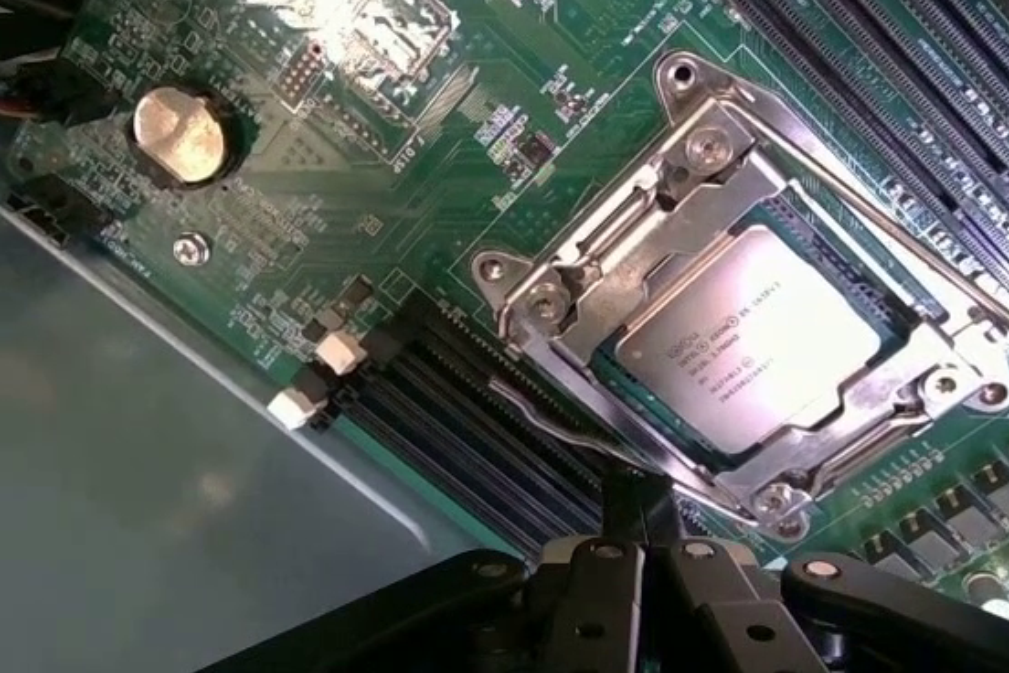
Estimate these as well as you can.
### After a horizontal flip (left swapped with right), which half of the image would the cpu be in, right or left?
left

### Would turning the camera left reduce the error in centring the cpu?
no

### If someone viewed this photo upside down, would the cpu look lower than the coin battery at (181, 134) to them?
no

